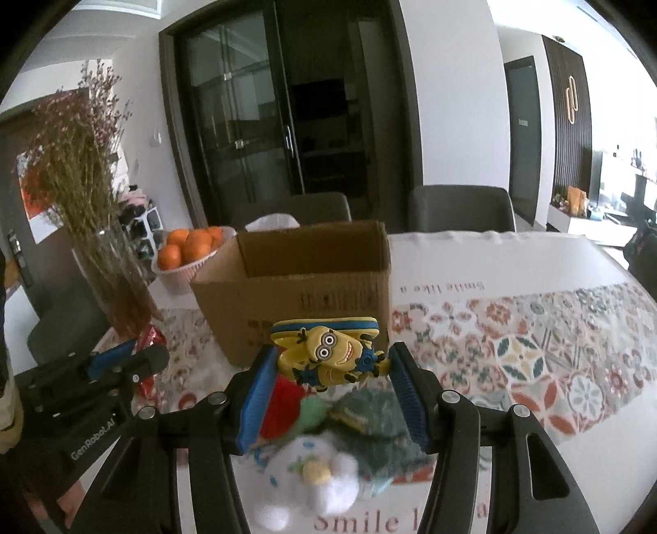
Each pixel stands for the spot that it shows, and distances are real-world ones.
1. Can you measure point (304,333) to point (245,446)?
Roughly 5.6 cm
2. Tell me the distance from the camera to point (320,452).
Roughly 19.1 cm
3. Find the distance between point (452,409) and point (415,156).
Roughly 147.3 cm
